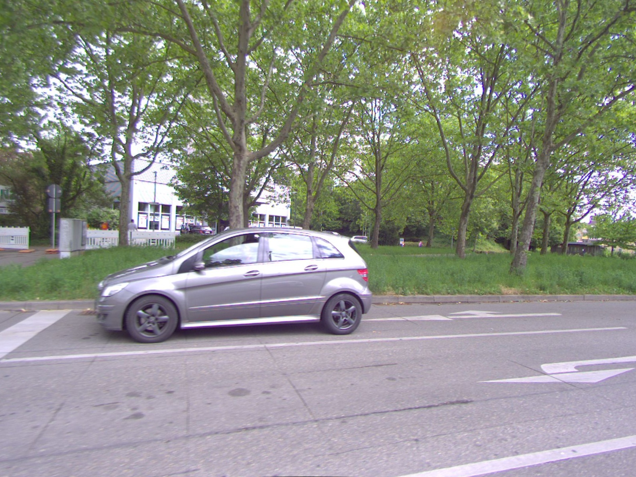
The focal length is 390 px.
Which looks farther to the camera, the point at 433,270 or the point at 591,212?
the point at 591,212

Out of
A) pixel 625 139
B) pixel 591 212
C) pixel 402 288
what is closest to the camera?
pixel 402 288

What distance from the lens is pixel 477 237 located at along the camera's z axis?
6504cm

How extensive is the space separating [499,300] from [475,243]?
54.6m

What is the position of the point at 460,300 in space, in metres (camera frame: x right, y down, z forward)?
(3.43, 1.44, 9.49)

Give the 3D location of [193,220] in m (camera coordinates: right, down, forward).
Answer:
(-15.12, -2.05, 47.17)

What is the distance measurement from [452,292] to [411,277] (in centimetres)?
108

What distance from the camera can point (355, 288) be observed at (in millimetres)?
6208

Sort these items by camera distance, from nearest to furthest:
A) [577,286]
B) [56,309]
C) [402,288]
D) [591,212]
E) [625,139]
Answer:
[56,309] < [402,288] < [577,286] < [625,139] < [591,212]

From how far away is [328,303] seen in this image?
6.00 meters

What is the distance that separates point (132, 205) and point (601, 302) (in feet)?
135

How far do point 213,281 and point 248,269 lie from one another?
0.51 m

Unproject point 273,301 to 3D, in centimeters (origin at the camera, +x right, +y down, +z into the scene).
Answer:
(-64, 87, 562)

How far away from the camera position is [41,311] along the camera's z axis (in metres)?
6.58

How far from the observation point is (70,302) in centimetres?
704

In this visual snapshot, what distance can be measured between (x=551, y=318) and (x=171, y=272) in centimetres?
715

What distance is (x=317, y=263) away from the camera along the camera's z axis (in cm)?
602

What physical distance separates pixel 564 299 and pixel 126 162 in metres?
17.2

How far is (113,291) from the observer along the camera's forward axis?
5.02m

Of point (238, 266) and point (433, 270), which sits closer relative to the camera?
point (238, 266)

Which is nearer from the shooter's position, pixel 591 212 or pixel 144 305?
pixel 144 305

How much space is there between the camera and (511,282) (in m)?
11.1

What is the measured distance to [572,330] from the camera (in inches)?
270
